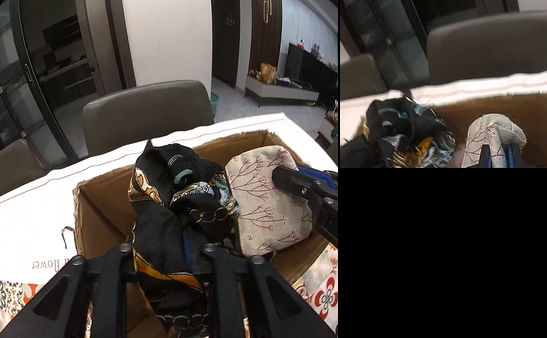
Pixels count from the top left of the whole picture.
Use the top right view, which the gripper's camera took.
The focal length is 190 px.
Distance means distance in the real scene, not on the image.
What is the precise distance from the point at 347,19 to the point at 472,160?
188.4 cm

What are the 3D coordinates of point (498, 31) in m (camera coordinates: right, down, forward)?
(0.124, -0.126, 0.434)

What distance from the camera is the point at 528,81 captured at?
37.3cm

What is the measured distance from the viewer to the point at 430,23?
3268 mm

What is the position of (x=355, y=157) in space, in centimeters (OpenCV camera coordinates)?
(-7.8, 5.7, 14.3)

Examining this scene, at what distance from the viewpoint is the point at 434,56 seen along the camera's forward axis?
520 mm

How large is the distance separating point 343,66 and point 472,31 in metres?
0.498

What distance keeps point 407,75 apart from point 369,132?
177.4 cm

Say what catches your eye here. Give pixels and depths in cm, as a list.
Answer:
- scarf (411, 143): 15.6 cm

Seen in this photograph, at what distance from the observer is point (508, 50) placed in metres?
0.432

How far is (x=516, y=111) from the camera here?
171 mm

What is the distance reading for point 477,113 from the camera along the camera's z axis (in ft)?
0.614

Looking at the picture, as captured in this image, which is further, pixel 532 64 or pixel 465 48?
pixel 465 48

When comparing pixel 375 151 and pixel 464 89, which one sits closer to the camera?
pixel 375 151

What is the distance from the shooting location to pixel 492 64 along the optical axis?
45.7 centimetres

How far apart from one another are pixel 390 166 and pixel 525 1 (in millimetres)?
1132

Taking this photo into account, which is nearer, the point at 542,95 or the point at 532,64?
the point at 542,95

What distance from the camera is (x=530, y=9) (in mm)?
1010
